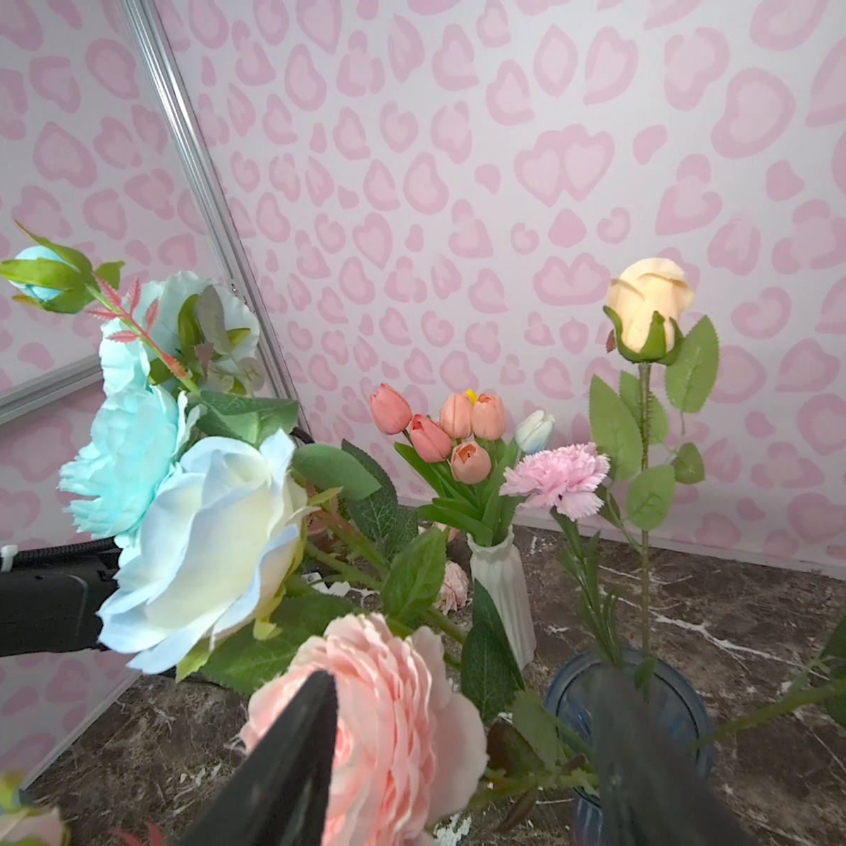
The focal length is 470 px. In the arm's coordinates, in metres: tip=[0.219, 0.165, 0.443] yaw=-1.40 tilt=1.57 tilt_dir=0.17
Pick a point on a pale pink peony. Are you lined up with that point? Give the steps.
Pale pink peony: pixel (374, 719)
Where the gripper would land if it went straight down: below the image
Gap right in the image ≈ -0.034 m
Gap up in the image ≈ 0.024 m
Image right, in the arm's axes = (cos(yaw), sin(yaw)) = (cos(-1.40), sin(-1.40)) = (0.170, -0.985)
Image up, in the arm's axes = (-sin(yaw), cos(yaw)) = (0.985, 0.170)
Move = gap right · image right + gap up · image up = -0.034 · (0.170, -0.985) + 0.024 · (0.985, 0.170) = (0.018, 0.038) m
Goal = tip + move = (0.219, 0.165) + (0.018, 0.038) = (0.237, 0.203) m
Distance to move = √(0.018² + 0.038²) = 0.042 m
Lined up (within 0.02 m)? 0.042 ≥ 0.02, so no
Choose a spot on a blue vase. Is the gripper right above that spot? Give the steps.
Blue vase: pixel (688, 714)
Where the gripper would land if it went straight down: below the image
Gap right in the image ≈ 0.097 m
Gap up in the image ≈ 0.128 m
Image right, in the arm's axes = (cos(yaw), sin(yaw)) = (cos(-1.40), sin(-1.40)) = (0.170, -0.985)
Image up, in the arm's axes = (-sin(yaw), cos(yaw)) = (0.985, 0.170)
Move = gap right · image right + gap up · image up = 0.097 · (0.170, -0.985) + 0.128 · (0.985, 0.170) = (0.143, -0.074) m
Goal = tip + move = (0.219, 0.165) + (0.143, -0.074) = (0.362, 0.091) m
Distance to move = √(0.143² + (-0.074)²) = 0.161 m
Lined up (within 0.02 m)? 0.161 ≥ 0.02, so no
